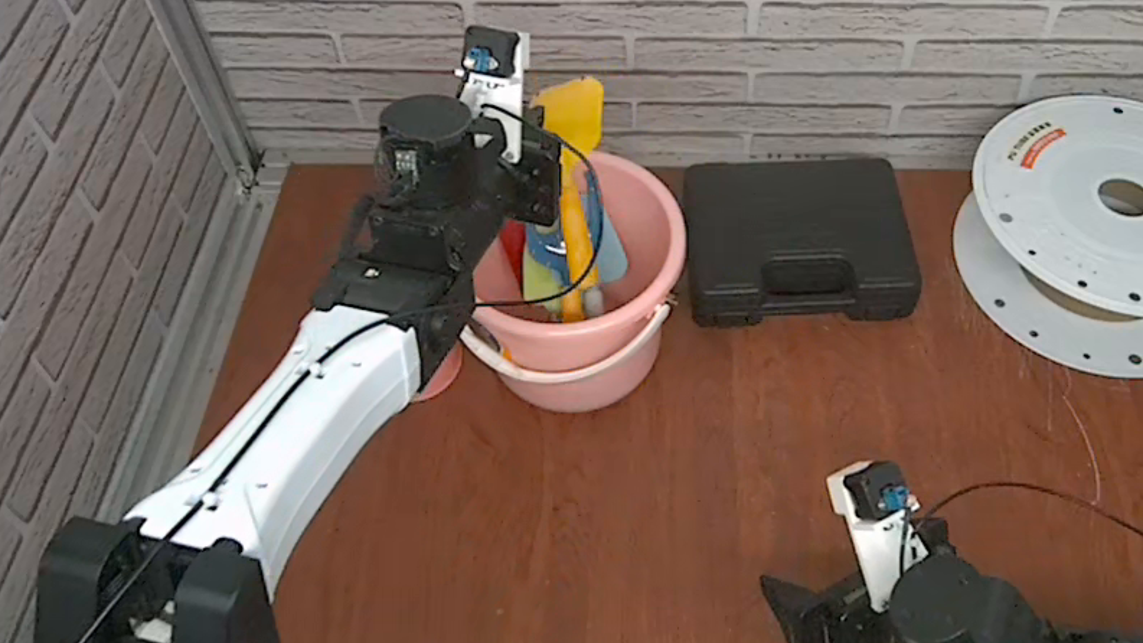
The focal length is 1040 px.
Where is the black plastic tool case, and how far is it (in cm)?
(835, 237), 109.9 cm
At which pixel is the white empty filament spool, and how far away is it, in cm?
(1124, 238), 103.8 cm
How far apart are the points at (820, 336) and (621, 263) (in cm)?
22.4
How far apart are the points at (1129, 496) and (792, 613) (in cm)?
43.7
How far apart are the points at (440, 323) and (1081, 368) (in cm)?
69.3
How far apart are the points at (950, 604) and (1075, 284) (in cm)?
49.6
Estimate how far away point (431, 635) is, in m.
0.880
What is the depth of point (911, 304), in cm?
107.3
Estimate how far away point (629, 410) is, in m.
1.012
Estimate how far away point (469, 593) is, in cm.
90.1
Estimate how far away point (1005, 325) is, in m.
1.082
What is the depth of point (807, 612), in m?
0.686
